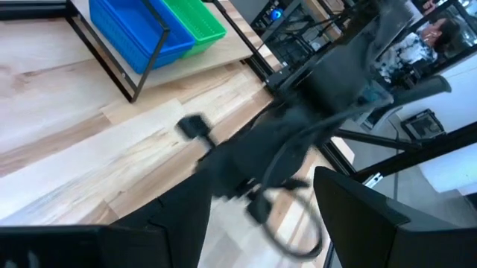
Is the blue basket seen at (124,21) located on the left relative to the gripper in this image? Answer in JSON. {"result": true}
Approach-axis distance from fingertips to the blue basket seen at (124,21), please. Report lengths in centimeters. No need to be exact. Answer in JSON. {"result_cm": 30}
